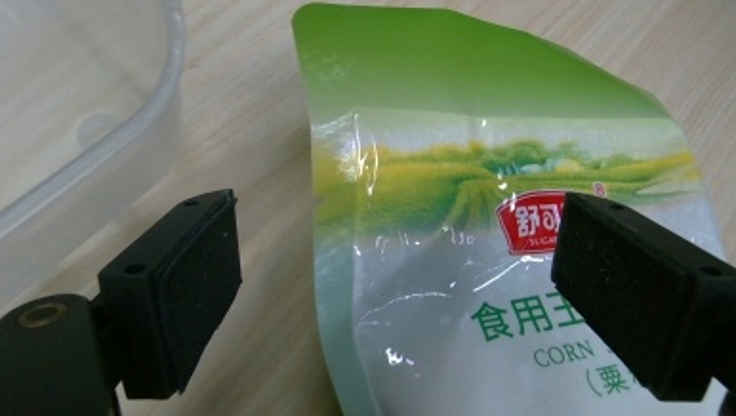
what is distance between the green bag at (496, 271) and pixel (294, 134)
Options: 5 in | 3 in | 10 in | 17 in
3 in
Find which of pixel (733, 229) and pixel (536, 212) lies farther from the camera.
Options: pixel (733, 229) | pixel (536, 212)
pixel (733, 229)
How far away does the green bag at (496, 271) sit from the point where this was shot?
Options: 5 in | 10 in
5 in
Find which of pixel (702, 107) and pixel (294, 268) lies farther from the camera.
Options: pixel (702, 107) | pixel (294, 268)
pixel (702, 107)
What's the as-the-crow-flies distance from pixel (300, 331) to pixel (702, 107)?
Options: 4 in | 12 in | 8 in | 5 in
8 in
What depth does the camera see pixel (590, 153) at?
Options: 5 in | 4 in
5 in
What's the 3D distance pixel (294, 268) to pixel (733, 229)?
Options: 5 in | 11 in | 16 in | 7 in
7 in
